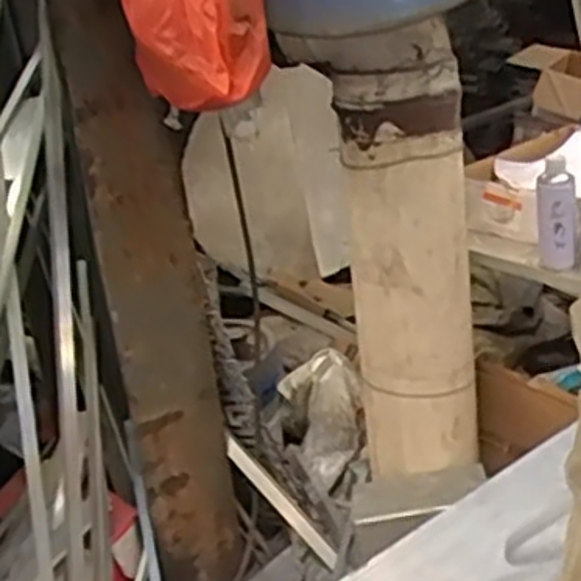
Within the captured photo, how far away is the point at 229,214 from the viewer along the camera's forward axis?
258.6 cm

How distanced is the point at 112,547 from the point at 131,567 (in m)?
0.05

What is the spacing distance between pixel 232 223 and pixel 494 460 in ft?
3.87

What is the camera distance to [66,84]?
133.2 centimetres

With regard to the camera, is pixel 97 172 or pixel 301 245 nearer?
pixel 97 172

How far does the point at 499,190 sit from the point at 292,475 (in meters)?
0.66

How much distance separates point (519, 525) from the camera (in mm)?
596

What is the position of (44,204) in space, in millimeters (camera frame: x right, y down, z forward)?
(-378, -133, 1448)

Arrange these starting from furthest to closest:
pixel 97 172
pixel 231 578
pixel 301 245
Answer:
pixel 301 245, pixel 231 578, pixel 97 172

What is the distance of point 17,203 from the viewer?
1.53 metres

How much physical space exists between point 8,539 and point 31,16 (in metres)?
0.86

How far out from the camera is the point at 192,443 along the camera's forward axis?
1636 mm

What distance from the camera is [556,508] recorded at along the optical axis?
1.991 ft

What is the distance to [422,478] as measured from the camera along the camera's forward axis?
1.56m

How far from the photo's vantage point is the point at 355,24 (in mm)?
1222

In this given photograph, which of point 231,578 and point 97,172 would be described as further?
point 231,578

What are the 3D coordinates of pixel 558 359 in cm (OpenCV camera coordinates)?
(66.0, 16.9, 225.6)

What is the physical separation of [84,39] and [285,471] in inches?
34.67

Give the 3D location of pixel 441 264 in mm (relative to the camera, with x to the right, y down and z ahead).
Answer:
(240, -42, 1459)

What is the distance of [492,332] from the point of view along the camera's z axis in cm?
223.7

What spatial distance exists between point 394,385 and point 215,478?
376 millimetres

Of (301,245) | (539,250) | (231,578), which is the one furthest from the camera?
(301,245)
